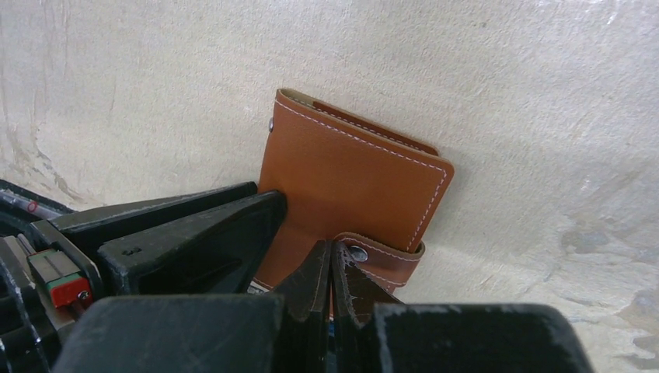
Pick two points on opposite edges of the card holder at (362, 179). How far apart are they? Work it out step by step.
Physical size ≈ 8.0 cm
Opposite edges: (259, 184), (429, 218)
Size in pixels = √((429 - 259)² + (218 - 184)²) = 173 px
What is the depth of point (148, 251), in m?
0.103
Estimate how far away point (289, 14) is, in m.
0.134
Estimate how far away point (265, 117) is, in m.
0.159
